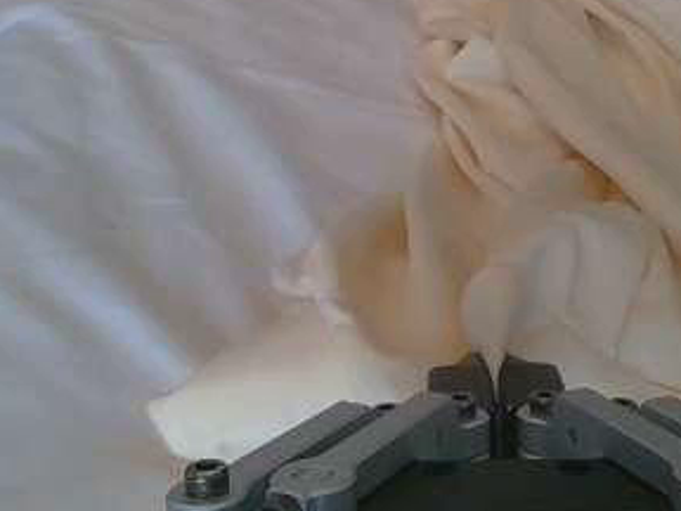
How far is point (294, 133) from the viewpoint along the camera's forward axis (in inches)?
16.46

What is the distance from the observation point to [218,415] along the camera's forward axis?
24.9 cm

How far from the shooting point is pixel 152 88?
414 millimetres

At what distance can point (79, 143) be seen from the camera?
36.6 centimetres

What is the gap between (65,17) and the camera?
454 millimetres

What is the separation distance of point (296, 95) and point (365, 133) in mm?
39

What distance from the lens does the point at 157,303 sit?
30.2 centimetres

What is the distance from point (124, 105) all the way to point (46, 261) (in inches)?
4.43

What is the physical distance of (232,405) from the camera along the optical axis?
249 mm

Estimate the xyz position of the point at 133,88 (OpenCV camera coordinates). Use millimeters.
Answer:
(-89, -73, 410)

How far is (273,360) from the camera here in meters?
0.253

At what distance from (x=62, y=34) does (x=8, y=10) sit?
48mm

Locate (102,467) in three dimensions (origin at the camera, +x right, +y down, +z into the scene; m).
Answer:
(-0.058, 0.052, 0.245)

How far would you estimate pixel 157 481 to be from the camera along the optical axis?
9.68 inches

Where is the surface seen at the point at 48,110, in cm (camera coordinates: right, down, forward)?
(-11.6, -5.9, 38.1)
